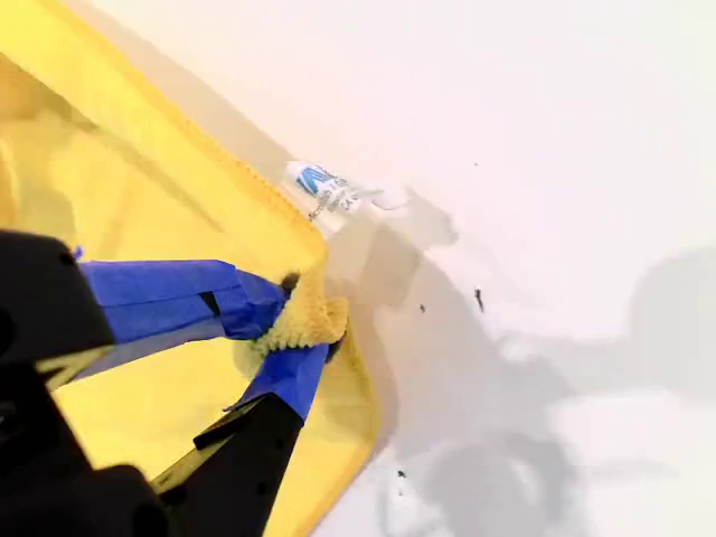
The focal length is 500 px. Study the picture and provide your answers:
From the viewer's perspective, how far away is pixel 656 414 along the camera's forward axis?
164mm

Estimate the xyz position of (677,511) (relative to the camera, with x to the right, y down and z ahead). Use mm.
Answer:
(102, 79, 164)

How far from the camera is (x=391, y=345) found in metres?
0.192

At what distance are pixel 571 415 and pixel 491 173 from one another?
0.289ft

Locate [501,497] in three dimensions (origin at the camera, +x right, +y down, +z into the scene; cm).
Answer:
(5.1, 8.4, 18.6)

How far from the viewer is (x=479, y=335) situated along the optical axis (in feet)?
0.590

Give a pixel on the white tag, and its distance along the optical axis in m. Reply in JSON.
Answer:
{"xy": [326, 190], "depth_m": 0.190}

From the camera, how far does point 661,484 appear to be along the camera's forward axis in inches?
6.56

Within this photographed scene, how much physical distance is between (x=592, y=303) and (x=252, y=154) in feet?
0.447

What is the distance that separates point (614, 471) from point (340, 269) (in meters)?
0.118

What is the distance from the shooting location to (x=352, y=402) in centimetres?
19.8

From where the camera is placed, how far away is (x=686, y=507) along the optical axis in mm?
163

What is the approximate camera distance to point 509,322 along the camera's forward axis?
0.576ft

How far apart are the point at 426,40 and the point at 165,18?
0.362 ft

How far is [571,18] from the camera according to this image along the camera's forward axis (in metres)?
0.157
